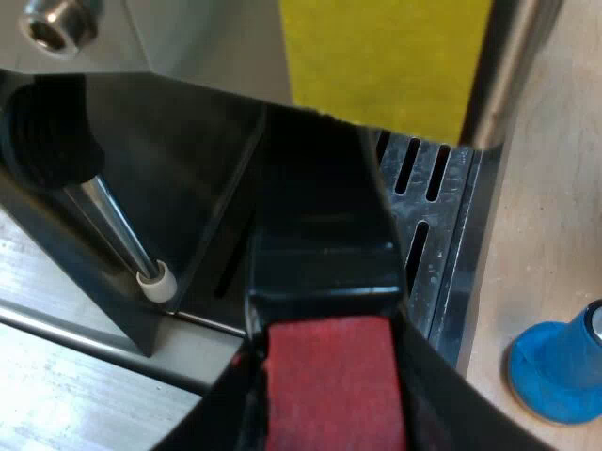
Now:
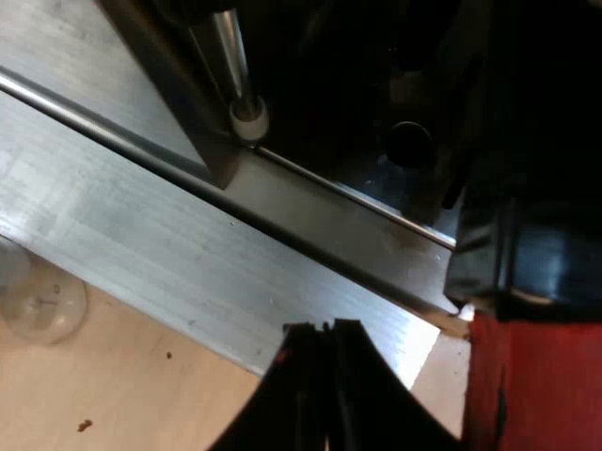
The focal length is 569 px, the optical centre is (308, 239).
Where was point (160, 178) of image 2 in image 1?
[90, 357]
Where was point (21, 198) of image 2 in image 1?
out of view
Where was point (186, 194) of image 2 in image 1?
[114, 368]
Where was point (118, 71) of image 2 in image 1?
[52, 272]
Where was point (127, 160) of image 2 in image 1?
[60, 346]
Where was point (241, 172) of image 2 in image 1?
[164, 338]
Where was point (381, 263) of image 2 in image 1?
hidden
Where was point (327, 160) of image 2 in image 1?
[241, 313]
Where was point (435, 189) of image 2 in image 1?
hidden
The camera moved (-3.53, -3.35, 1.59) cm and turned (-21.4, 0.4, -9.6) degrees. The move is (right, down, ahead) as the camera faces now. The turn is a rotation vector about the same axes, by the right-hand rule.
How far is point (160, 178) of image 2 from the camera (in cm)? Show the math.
In image 1: (90, 357)
Lens distortion: small
With the camera's turn undone = (90, 357) rotated by (21.4, -0.4, 9.6) degrees = (86, 104)
Disparity in x = 86 - 160 = -74 px
Pixels from centre = 86 - 308 = -222 px
Depth = (focal length * move right - pixels from centre * move ahead) / disparity = (569 * (-3.53) - (-222) * 1.59) / (-74) = (-2008.57 - (-352.98)) / (-74) = -1655.59 / (-74) = 22.4 cm
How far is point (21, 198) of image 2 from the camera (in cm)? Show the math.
In image 1: out of view, so can't triangulate
Estimated depth ≈ 22.4 cm
